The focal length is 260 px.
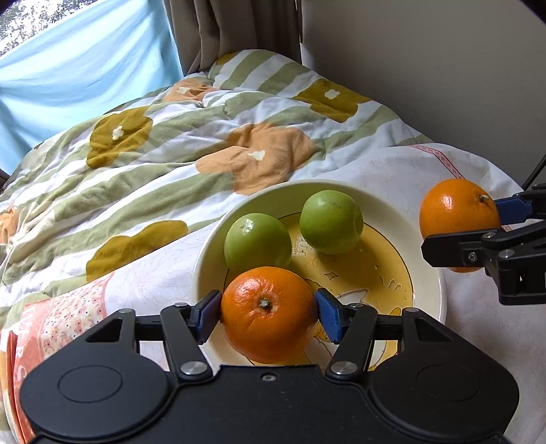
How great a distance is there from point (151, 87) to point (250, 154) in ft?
3.025

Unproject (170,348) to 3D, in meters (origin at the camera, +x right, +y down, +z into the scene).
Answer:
(-0.031, 0.035, 0.070)

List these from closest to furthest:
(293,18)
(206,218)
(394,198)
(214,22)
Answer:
1. (394,198)
2. (206,218)
3. (214,22)
4. (293,18)

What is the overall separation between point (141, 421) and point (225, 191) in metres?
0.510

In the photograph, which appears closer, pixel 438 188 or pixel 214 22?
pixel 438 188

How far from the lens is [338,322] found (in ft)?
0.326

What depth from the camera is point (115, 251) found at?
0.467m

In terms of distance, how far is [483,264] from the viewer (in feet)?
0.282

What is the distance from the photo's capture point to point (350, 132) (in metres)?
0.618

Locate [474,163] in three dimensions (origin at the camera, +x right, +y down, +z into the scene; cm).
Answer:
(30.9, -11.1, 27.7)

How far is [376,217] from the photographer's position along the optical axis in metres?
0.227

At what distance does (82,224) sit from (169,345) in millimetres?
642

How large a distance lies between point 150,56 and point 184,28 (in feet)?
0.958

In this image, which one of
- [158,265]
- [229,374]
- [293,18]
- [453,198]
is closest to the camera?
[229,374]

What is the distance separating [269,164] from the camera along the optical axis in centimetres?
55.7

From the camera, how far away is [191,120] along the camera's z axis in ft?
2.054

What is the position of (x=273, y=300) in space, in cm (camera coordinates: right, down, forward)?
(0.2, 3.1, 12.4)

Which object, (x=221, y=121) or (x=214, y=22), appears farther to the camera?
(x=214, y=22)

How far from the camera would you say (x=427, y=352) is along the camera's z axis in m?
0.061

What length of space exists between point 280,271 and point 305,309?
25 millimetres

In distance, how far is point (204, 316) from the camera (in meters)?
0.111

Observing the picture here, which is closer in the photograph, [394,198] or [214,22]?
[394,198]

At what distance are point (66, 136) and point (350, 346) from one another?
107.8 cm
